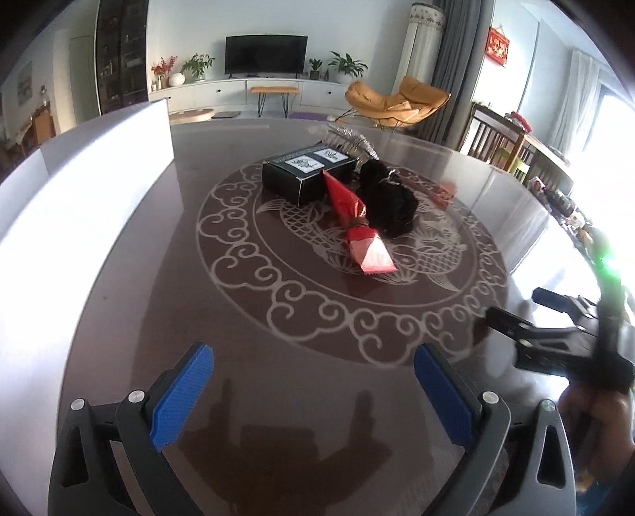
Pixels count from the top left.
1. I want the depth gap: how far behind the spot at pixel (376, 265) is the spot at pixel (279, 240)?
Approx. 2.9 centimeters.
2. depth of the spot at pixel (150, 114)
Approx. 19.9 centimeters.
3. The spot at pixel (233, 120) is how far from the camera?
Approx. 43.6 centimeters.
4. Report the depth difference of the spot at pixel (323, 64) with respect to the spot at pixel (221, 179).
Approx. 167.9 centimeters.
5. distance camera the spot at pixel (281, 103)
Approx. 210.6 centimeters.
